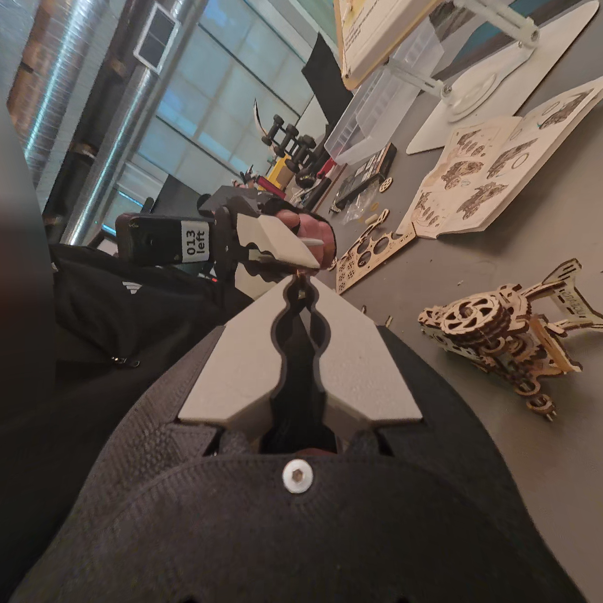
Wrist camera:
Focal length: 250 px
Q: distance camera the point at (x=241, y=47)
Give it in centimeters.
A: 418.9
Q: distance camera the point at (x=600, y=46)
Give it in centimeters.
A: 26.0
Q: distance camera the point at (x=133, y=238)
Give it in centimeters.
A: 20.6
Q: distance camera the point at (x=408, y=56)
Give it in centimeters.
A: 58.4
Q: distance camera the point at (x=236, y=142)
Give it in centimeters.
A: 473.0
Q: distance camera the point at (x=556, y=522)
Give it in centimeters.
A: 13.6
